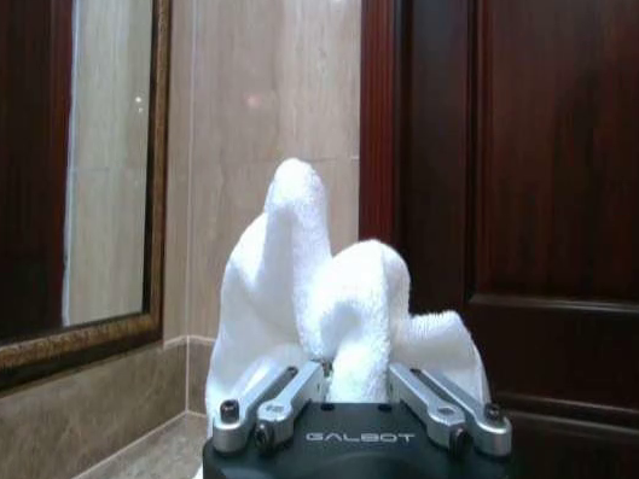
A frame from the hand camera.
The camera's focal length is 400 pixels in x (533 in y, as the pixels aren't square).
Prompt: Where along the depth axis is the towel @ 323,297, counting from the camera? Answer in a sentence.
Response: In camera coordinates, the towel @ 323,297 has a depth of 189 millimetres.

Prompt: Where along the depth axis is the spot at 637,393, counting from the camera? Answer in a sentence.
Response: In camera coordinates, the spot at 637,393 has a depth of 671 millimetres.

Prompt: Where along the depth axis is the spot at 600,338, counting from the camera? Answer in a sentence.
Response: In camera coordinates, the spot at 600,338 has a depth of 691 millimetres.

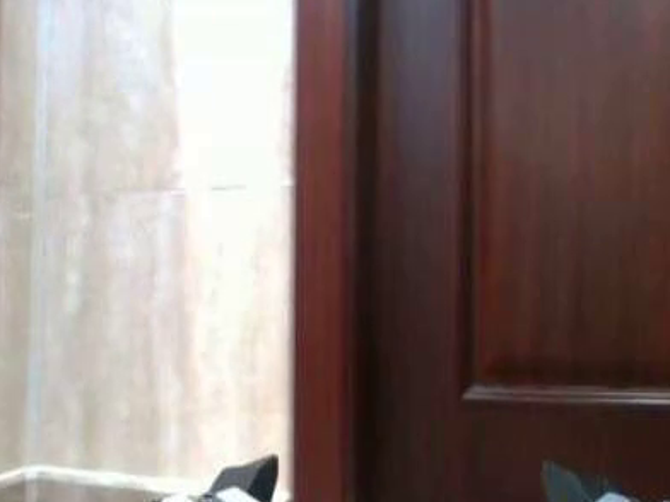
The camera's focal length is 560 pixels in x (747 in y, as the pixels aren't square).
Prompt: Where along the depth axis is the spot at 629,173, counting from the camera? Answer in a sentence.
Response: In camera coordinates, the spot at 629,173 has a depth of 682 millimetres.

Prompt: Where along the depth axis is the spot at 474,337, counting from the camera? Answer in a sentence.
Response: In camera coordinates, the spot at 474,337 has a depth of 726 millimetres.

Prompt: Where along the depth axis is the spot at 50,33, counting from the camera? Answer in a sentence.
Response: In camera coordinates, the spot at 50,33 has a depth of 837 millimetres.

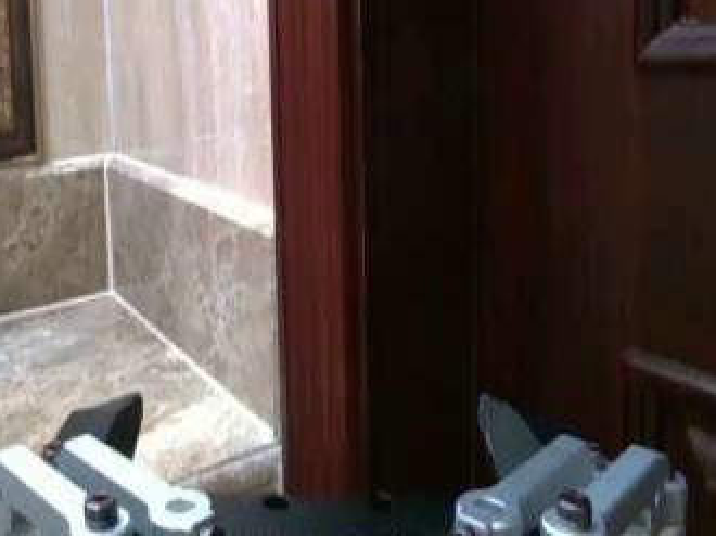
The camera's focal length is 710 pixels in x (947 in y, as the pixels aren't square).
Prompt: Where along the depth axis is the door @ 660,87, counting from the camera? Answer in a sentence.
Response: In camera coordinates, the door @ 660,87 has a depth of 387 millimetres.

Prompt: Where along the depth axis is the spot at 241,298, counting from the camera? Answer in a sentence.
Response: In camera coordinates, the spot at 241,298 has a depth of 542 millimetres.

Prompt: Where along the depth axis is the spot at 66,27, counting from the camera? Answer in a sentence.
Response: In camera coordinates, the spot at 66,27 has a depth of 740 millimetres.

